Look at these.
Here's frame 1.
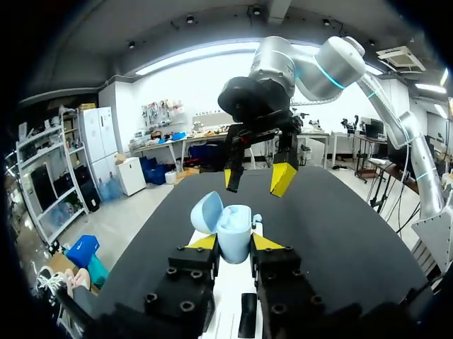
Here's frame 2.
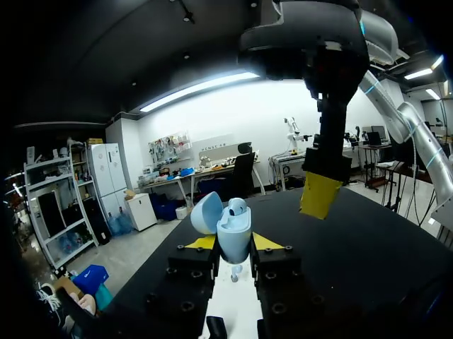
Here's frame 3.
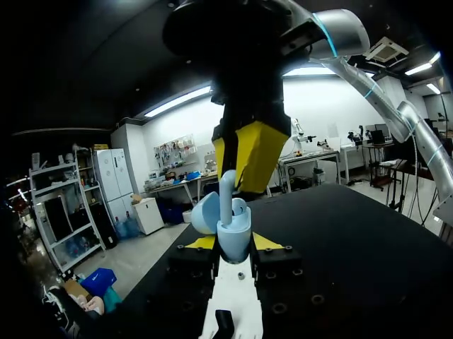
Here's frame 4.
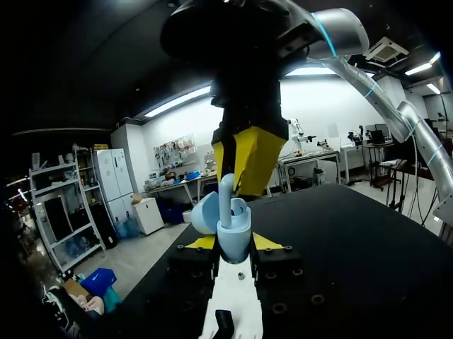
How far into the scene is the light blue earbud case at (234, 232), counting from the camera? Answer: About 0.09 metres.
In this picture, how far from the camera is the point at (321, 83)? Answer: 2.54 metres from the camera.
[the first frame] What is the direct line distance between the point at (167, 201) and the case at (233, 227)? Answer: Straight line: 0.46 metres.
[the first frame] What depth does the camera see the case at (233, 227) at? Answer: That's 0.10 metres.
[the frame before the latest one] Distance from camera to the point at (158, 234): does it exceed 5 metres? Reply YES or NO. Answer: NO
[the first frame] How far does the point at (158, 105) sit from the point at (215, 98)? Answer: Just about 1.35 metres.
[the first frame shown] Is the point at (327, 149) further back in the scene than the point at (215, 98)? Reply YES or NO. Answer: NO
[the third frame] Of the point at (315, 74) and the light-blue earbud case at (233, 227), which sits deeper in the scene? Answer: It's the point at (315, 74).
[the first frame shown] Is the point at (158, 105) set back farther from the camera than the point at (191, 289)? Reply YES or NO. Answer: YES
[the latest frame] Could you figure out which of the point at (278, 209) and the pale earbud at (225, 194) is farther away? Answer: Looks like the point at (278, 209).
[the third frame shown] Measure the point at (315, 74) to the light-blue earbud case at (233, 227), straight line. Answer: That's roughly 3.81 metres.
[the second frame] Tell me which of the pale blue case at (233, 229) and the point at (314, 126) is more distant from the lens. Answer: The point at (314, 126) lies farther out.
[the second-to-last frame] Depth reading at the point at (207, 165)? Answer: Looks like 3.11 metres.
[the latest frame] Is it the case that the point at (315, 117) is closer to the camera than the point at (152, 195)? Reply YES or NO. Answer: YES
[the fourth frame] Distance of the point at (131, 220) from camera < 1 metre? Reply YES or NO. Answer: NO
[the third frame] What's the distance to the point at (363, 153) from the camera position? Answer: That's 2.40 metres.
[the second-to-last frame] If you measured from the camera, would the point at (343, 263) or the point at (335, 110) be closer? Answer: The point at (343, 263) is nearer the lens.
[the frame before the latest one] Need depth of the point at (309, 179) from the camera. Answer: Close to 2.69 metres.
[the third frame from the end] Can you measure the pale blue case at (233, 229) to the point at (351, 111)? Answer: About 4.01 metres.
